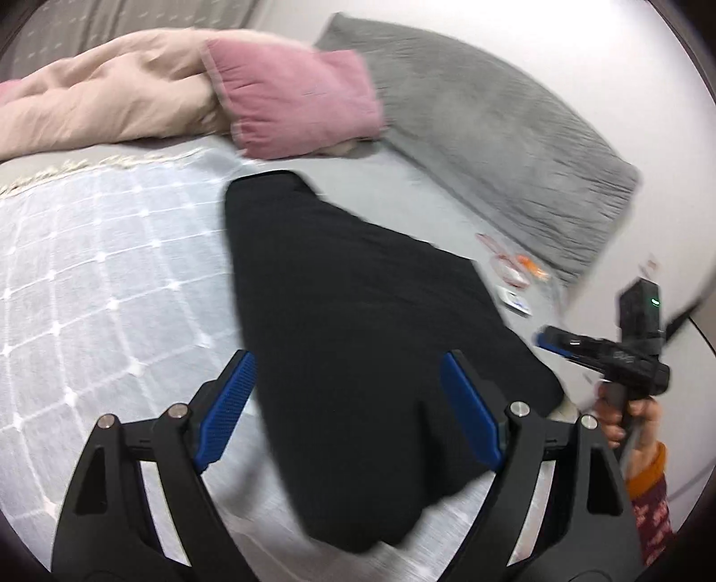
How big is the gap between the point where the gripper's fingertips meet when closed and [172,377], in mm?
144

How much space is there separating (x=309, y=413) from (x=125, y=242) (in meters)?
0.258

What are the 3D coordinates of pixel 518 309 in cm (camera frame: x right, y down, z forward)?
(40.6, 5.6, 56.4)

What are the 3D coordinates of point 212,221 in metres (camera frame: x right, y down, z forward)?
(-0.166, -0.079, 0.302)

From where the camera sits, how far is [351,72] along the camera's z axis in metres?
0.674

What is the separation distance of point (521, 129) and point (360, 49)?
851mm

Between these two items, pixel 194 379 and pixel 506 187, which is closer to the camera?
pixel 194 379

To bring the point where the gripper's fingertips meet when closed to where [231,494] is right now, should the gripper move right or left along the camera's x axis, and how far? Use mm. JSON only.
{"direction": "left", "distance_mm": 78}

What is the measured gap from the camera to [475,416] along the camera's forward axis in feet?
0.263

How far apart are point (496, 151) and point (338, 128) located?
23.49 inches

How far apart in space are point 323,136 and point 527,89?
833mm

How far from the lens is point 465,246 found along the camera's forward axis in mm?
685

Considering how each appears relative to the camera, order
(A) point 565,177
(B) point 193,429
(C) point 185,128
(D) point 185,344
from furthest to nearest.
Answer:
1. (A) point 565,177
2. (C) point 185,128
3. (D) point 185,344
4. (B) point 193,429

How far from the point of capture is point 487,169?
843 mm

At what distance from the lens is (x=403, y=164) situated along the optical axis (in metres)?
1.005

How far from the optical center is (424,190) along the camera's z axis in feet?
2.910

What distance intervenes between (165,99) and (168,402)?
57.9cm

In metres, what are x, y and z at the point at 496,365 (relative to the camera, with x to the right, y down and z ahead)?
(0.142, 0.076, 0.227)

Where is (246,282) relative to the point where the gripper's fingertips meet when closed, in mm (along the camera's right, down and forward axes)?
(-86, -38, 92)

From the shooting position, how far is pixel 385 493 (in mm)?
122

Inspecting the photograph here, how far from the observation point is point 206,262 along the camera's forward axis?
0.853 feet

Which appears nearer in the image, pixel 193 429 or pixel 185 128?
pixel 193 429

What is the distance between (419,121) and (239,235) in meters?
0.991

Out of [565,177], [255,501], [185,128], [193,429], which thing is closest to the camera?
[193,429]

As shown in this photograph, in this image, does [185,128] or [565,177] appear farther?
[565,177]

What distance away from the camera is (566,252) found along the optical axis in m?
0.744

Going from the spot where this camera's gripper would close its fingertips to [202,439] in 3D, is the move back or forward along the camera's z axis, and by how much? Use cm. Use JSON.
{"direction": "back", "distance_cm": 6.9}
